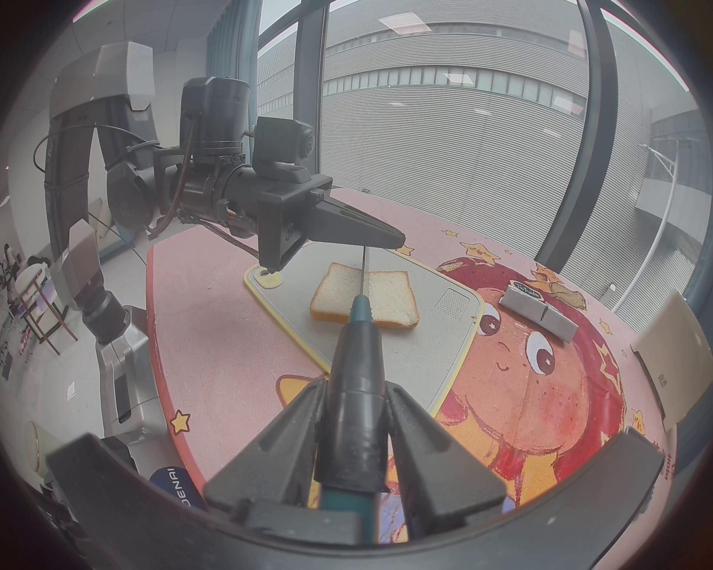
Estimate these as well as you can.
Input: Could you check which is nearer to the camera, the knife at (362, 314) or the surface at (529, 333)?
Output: knife at (362, 314)
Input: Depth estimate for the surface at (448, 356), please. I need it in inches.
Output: 6.3
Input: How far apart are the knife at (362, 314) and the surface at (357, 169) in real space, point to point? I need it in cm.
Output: 120.0
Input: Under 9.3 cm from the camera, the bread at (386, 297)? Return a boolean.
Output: false
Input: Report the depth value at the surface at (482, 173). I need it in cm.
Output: 64.8
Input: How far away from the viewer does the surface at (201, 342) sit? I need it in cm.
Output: 15.2
